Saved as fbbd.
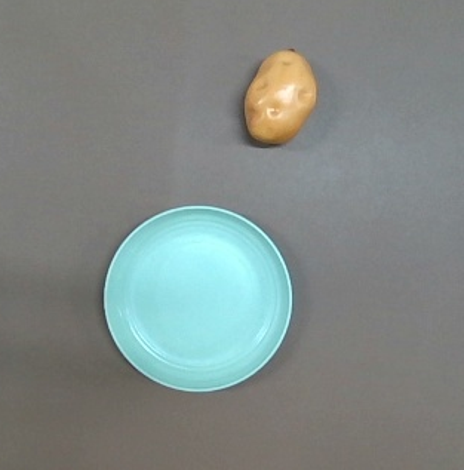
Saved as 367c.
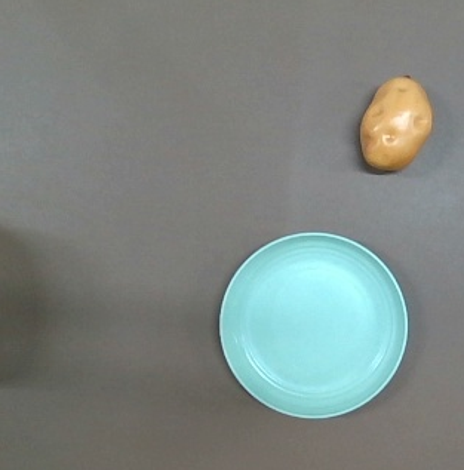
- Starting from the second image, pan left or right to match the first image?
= right
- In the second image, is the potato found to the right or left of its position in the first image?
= right
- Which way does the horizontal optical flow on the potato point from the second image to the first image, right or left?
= left
